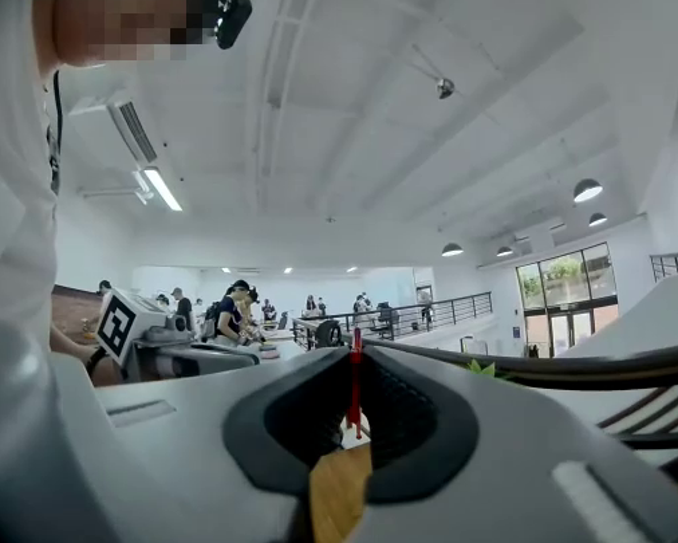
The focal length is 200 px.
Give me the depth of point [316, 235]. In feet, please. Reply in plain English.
From the lens, point [316, 235] is about 15.7 ft away.
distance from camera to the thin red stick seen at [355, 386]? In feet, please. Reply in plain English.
Measured from the camera, the thin red stick seen at [355, 386] is 0.3 ft away.
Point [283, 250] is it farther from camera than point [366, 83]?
yes
